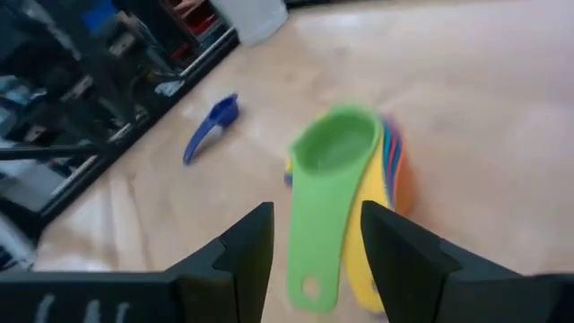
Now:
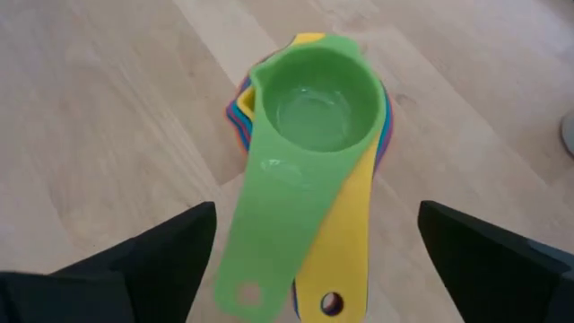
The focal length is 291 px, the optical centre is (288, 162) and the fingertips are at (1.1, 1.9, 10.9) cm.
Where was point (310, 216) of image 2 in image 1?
[337, 213]
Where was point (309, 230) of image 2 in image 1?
[337, 218]
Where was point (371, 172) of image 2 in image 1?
[381, 170]
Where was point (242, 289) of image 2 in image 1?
[304, 283]
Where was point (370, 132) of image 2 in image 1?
[371, 146]
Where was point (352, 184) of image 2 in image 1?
[366, 182]
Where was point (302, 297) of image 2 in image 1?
[356, 284]
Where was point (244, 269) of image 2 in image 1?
[301, 267]
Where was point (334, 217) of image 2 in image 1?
[358, 209]
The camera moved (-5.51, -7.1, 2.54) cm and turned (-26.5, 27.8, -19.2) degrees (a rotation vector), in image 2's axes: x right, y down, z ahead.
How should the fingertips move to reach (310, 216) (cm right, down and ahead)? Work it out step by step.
Same point in image 1: (337, 213)
Lens distortion: small
Without the rotation = (337, 213) rotated by (26.5, -27.8, 19.2) degrees = (195, 63)
Parallax in y = 63 - 216 = -153 px
Pixels from centre = 63 - 162 = -99 px
Depth = (focal length × move down - pixels from centre × move ahead) / parallax = (291 × (-7.1) - (-99) × 2.54) / (-153) = (-2066.1 - (-251.46)) / (-153) = -1814.64 / (-153) = 11.9 cm
Right of the camera = (x - centre x) × depth / focal length = (310 - 288) × 11.9 / 291 = 0.9 cm
Down from the camera = (y - centre y) × depth / focal length = (216 - 162) × 11.9 / 291 = 2.2 cm
Offset = (right, down, depth) - fingertips = (0.9, 2.2, 11.9) - (1.1, 1.9, 10.9) = (-0.2, 0.3, 1.0) cm
Between the fingers? maybe
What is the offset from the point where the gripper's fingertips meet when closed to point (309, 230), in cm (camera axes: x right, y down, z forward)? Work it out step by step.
Same point in image 1: (337, 218)
Lens distortion: small
Without the rotation = (337, 218) rotated by (26.5, -27.8, 19.2) degrees = (193, 68)
Parallax in y = 68 - 230 = -162 px
Pixels from centre = 68 - 162 = -94 px
Depth = (focal length × move down - pixels from centre × move ahead) / parallax = (291 × (-7.1) - (-94) × 2.54) / (-162) = (-2066.1 - (-238.76)) / (-162) = -1827.34 / (-162) = 11.3 cm
Right of the camera = (x - centre x) × depth / focal length = (309 - 288) × 11.3 / 291 = 0.8 cm
Down from the camera = (y - centre y) × depth / focal length = (230 - 162) × 11.3 / 291 = 2.6 cm
Offset = (right, down, depth) - fingertips = (0.8, 2.6, 11.3) - (1.1, 1.9, 10.9) = (-0.3, 0.7, 0.4) cm
Between the fingers? yes
